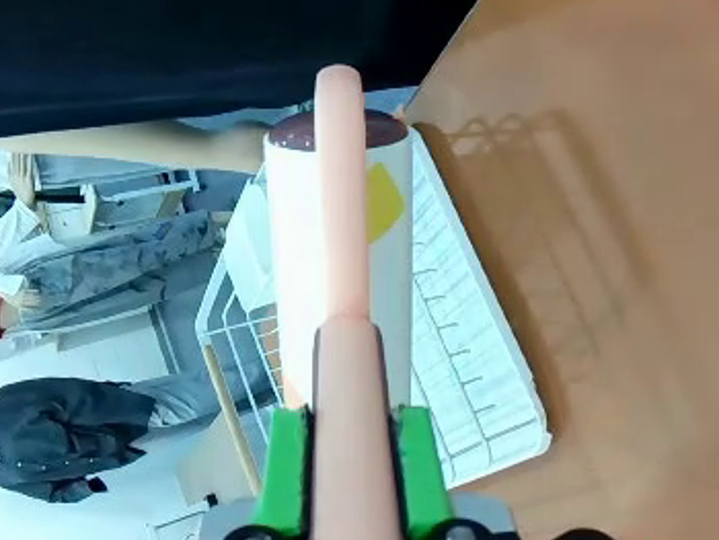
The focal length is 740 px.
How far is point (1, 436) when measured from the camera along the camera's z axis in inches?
102.07

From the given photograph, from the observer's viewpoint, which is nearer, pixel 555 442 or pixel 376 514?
pixel 376 514

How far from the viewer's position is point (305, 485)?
12.6cm

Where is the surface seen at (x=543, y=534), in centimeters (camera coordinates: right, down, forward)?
(16.2, 23.4, 61.7)

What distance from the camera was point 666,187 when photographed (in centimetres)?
43.7

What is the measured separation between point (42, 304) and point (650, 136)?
133.34 inches

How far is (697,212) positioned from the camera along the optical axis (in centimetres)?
42.0

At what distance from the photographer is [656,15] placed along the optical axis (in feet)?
1.35

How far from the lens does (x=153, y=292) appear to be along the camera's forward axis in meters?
4.06

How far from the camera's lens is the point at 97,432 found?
2.74 m

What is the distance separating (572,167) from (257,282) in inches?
12.41

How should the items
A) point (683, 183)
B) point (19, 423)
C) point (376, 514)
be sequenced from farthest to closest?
1. point (19, 423)
2. point (683, 183)
3. point (376, 514)

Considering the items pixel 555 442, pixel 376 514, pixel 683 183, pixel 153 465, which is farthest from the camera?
pixel 153 465

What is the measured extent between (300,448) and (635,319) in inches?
15.82

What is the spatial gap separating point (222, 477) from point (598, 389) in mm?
1844

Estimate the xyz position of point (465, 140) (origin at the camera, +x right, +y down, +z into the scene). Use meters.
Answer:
(0.087, -0.107, 0.605)

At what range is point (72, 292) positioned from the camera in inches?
137.00

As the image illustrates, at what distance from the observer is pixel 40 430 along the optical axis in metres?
2.63

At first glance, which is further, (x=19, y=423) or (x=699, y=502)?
(x=19, y=423)

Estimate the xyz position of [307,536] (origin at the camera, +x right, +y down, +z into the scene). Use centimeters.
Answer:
(-0.8, 4.3, 11.5)

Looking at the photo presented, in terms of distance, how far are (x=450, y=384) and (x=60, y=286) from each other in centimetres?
313.6

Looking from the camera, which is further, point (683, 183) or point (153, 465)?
point (153, 465)

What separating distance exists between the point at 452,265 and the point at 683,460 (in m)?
0.27
